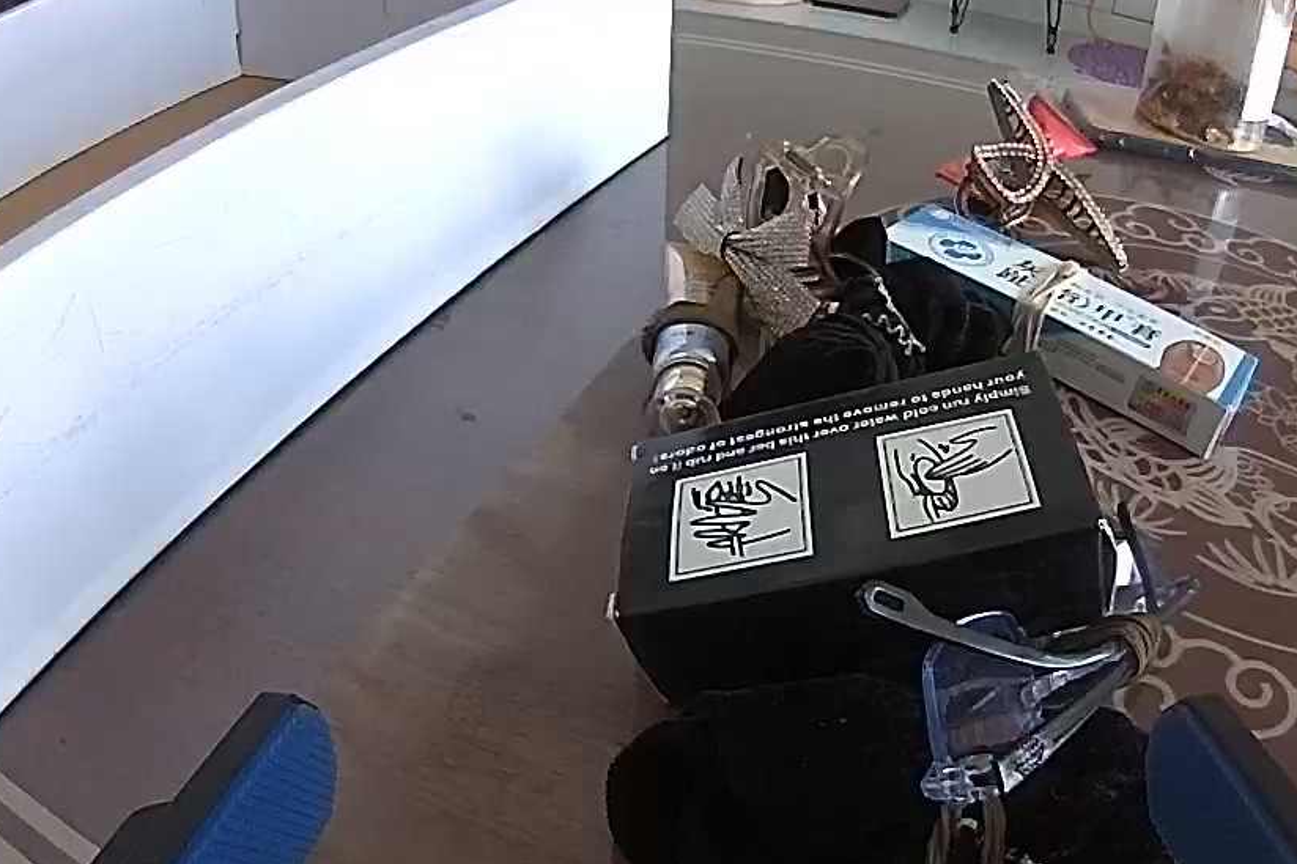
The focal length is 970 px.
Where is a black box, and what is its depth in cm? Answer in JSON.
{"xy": [946, 487], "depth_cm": 19.3}
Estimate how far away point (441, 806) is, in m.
0.188
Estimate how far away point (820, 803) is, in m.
0.158
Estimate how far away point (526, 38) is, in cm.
32.5
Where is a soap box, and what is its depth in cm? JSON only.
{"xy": [1113, 345], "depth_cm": 29.9}
